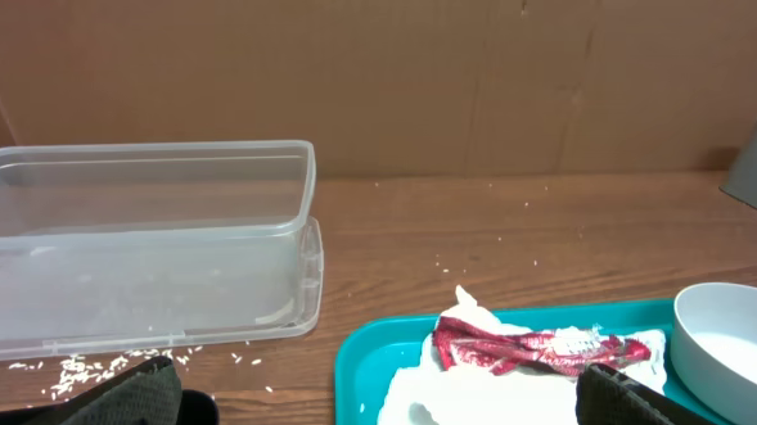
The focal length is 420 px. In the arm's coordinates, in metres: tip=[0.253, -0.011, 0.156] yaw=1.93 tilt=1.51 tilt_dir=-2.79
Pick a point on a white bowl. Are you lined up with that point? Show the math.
White bowl: at (731, 326)
Going straight down, the gripper lands: below the image
Gap right in the image ≈ 0.281 m
Gap up in the image ≈ 0.181 m
Image right, in the arm's axes = (cos(yaw), sin(yaw)) = (cos(1.93), sin(1.93)) = (-0.352, 0.936)
Image up, in the arm's axes = (-sin(yaw), cos(yaw)) = (-0.936, -0.352)
Move = gap right × image right + gap up × image up = 0.281 × (-0.352, 0.936) + 0.181 × (-0.936, -0.352) = (-0.268, 0.199) m
Target = tip + move = (0.253, -0.011) + (-0.268, 0.199) = (-0.015, 0.188) m
Length of the move = √((-0.268)² + 0.199²) = 0.334 m
Lined up (within 0.02 m)? 0.334 ≥ 0.02, so no
